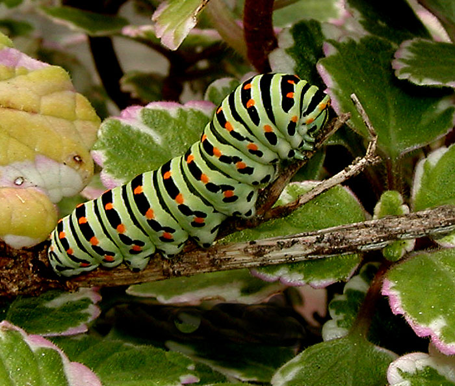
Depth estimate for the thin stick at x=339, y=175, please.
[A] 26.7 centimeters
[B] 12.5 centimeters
B
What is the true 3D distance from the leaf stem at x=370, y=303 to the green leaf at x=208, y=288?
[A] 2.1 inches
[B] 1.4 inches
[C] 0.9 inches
C
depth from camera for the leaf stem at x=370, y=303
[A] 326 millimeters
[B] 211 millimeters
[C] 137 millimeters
C
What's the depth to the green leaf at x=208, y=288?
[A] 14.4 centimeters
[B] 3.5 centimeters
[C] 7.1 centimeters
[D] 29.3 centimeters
A
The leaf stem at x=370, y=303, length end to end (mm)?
10 millimeters
